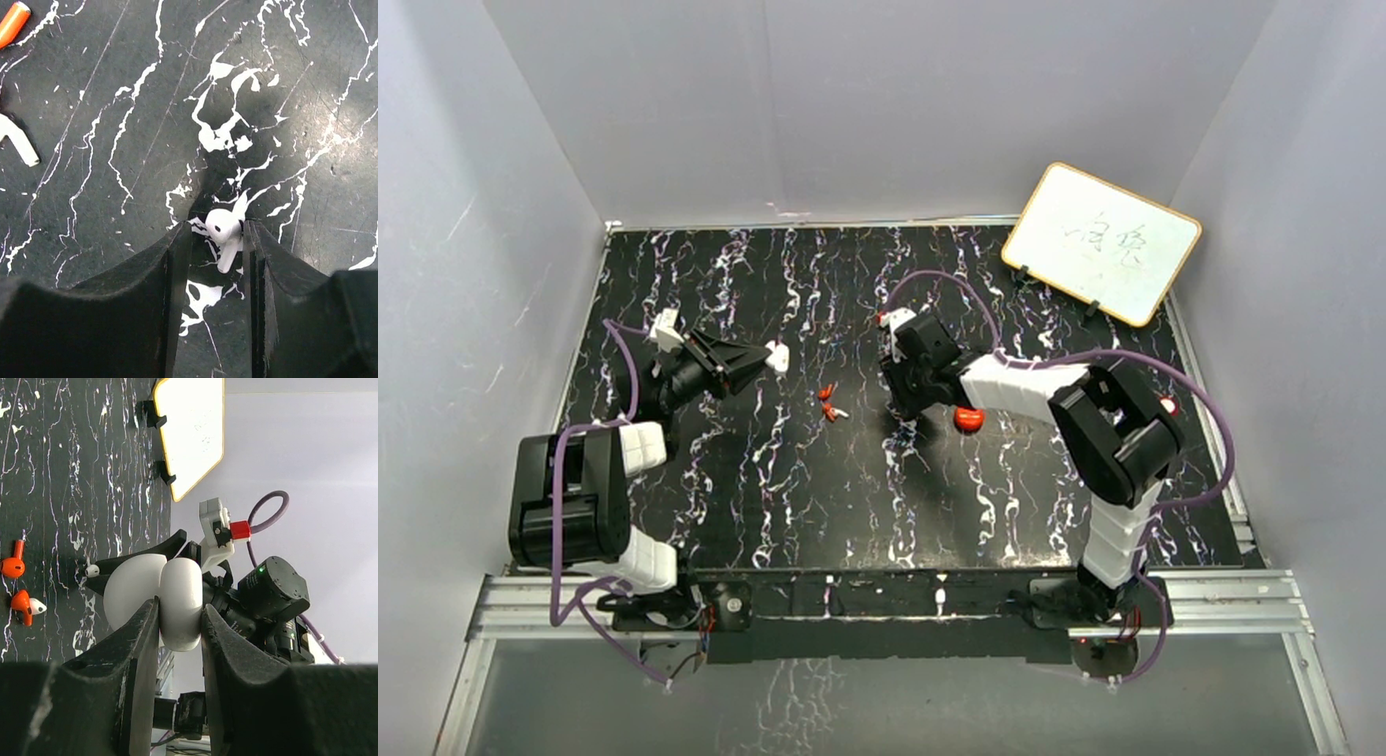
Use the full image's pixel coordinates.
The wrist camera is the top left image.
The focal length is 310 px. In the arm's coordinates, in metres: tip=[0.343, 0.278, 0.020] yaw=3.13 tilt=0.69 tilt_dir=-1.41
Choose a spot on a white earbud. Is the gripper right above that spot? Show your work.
White earbud: at (225, 228)
Spot straight below the gripper: (216, 226)
Error right in the picture: about 0.004 m
Error up in the picture: about -0.001 m
Picture right, in the arm's axes = (cos(yaw), sin(yaw)) = (cos(3.13), sin(3.13)) = (-1.000, 0.012)
Picture up, in the arm's axes = (-sin(yaw), cos(yaw)) = (-0.012, -1.000)
Move = error right * picture right + error up * picture up = 0.004 * (-1.000, 0.012) + (-0.001) * (-0.012, -1.000) = (-0.004, 0.001) m
Goal = tip + move = (0.343, 0.278) + (-0.004, 0.001) = (0.339, 0.279) m
Length of the move = sqrt((-0.004)^2 + 0.001^2) = 0.004 m
Lined up (within 0.02 m)? 0.004 < 0.02, so yes
